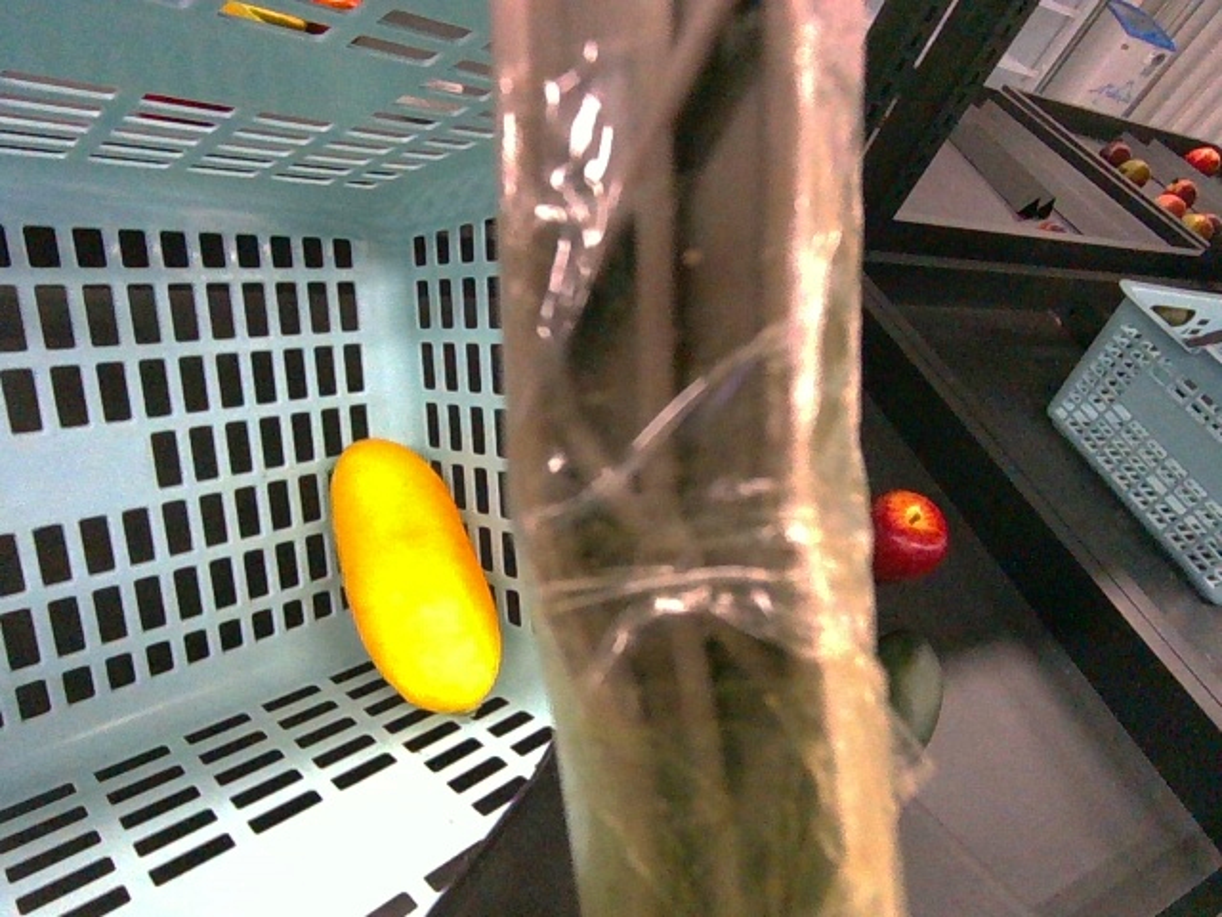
**Question:** Consider two claims. First: the apple is farther from the lens than the whole mango. Second: the whole mango is farther from the lens than the apple. Which one is correct, the first claim or the second claim?
**Answer:** the first claim

**Question:** In a horizontally flipped copy of this photo, which side would the whole mango be on compared with the apple, left or right?
**Answer:** right

**Question:** After mirroring the image horizontally, which of the two has the smaller x coordinate, the whole mango or the apple?
**Answer:** the apple

**Question:** Flicking between left and right images of a stereo camera here, which would appear to jump less: the whole mango or the apple?
**Answer:** the apple

